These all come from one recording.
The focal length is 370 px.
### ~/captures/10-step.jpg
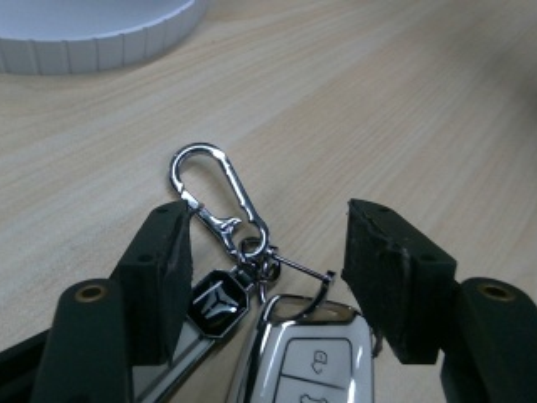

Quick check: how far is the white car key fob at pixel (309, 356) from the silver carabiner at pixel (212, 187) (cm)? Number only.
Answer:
6.3
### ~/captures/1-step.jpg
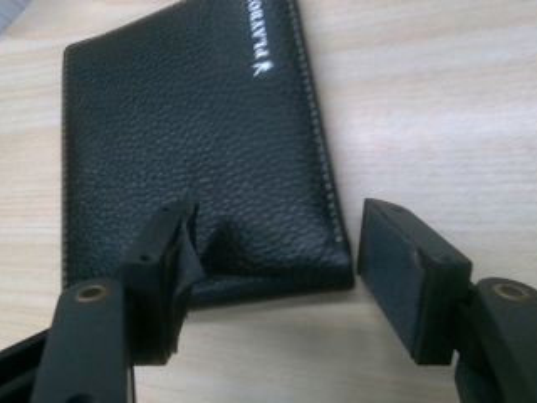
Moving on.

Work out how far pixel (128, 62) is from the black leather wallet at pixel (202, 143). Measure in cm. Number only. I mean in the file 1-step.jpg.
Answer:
5.9
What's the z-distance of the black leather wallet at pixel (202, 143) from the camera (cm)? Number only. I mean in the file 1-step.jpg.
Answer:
14.4
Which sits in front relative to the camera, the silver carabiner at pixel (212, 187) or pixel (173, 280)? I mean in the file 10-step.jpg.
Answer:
pixel (173, 280)
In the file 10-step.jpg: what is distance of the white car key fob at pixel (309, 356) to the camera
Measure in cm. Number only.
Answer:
9.8
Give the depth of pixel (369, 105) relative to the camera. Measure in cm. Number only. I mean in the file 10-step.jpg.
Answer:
17.8
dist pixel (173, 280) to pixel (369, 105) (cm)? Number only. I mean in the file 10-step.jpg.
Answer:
14.0
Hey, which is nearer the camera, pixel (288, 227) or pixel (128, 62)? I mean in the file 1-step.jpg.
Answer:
pixel (288, 227)
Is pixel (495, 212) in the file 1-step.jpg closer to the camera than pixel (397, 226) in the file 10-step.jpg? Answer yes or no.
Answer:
no
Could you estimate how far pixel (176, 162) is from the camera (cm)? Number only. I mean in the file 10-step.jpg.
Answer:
12.3
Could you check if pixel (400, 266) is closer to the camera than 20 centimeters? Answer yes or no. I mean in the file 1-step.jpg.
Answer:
yes
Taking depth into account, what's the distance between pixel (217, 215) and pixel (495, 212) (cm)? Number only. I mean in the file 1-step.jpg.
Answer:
9.3
